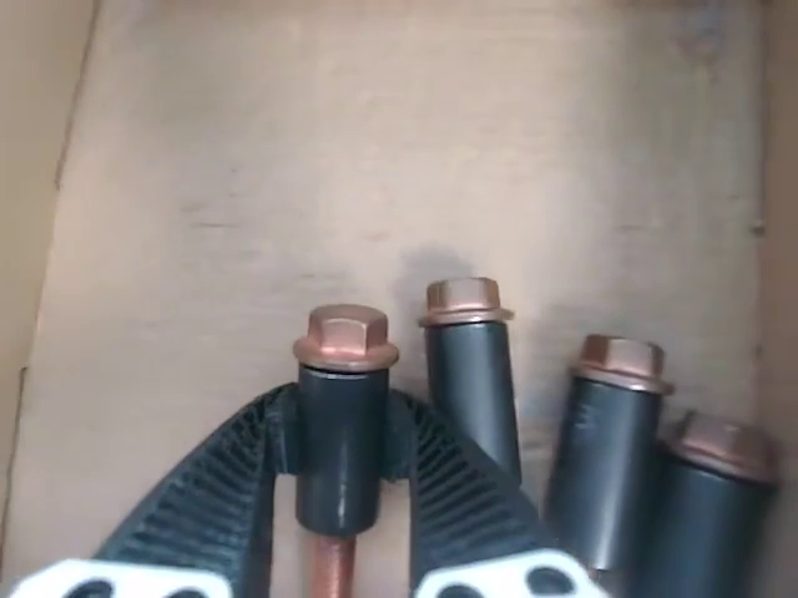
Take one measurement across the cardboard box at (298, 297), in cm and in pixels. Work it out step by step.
True span ≈ 19.6 cm
Edge pixels: (43, 297), (756, 297)
Span in pixels = 756 - 43 = 713 px
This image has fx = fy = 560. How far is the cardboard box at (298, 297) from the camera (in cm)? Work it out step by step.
Distance = focal length · true span / span in pixels = 560 · 19.6 / 713 = 15.4 cm
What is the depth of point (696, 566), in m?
0.111
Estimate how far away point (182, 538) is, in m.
0.081
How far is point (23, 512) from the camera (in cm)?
16.2
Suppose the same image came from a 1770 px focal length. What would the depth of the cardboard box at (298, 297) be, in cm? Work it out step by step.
Distance = focal length · true span / span in pixels = 1770 · 19.6 / 713 = 48.7 cm
